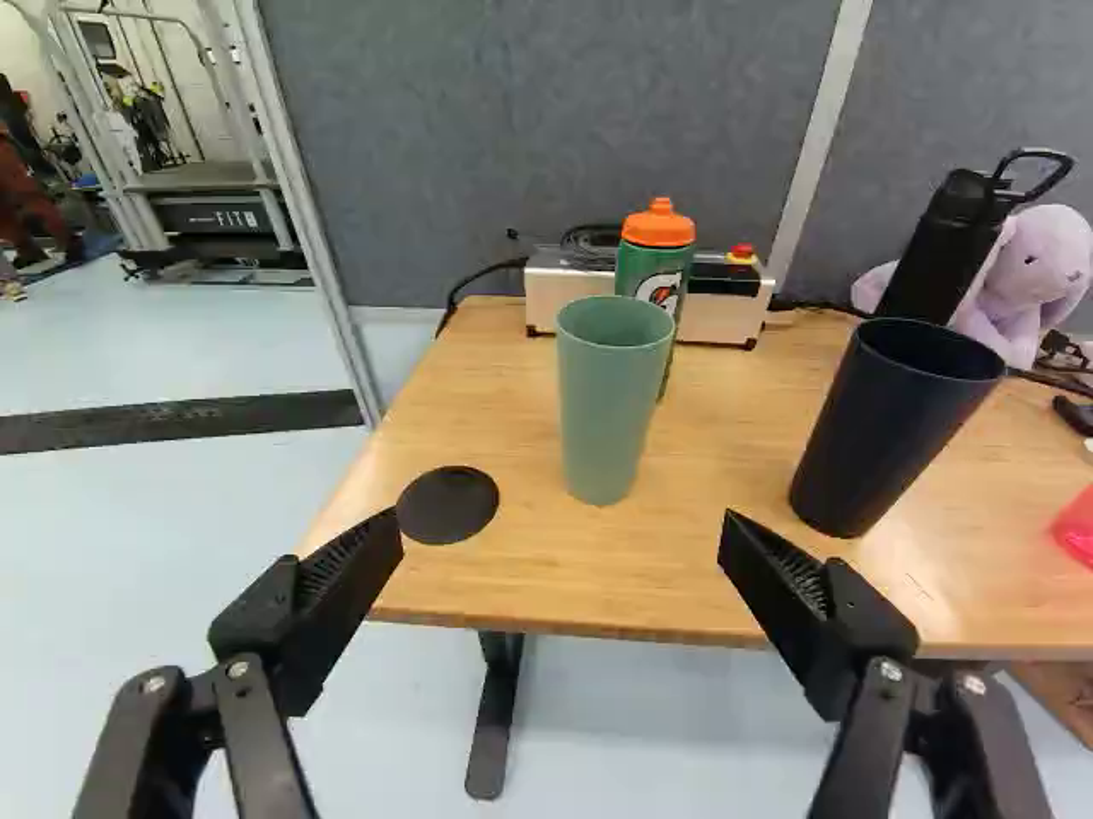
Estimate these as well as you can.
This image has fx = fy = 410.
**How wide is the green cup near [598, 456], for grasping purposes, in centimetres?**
roughly 7.3 cm

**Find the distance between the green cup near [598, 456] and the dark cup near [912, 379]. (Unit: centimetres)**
roughly 21.3 cm

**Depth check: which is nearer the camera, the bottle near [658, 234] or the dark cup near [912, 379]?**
the dark cup

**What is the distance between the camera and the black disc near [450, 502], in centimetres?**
roughly 37.6 cm

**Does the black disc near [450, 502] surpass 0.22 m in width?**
no

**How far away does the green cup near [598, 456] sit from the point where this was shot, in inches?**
roughly 13.2 in

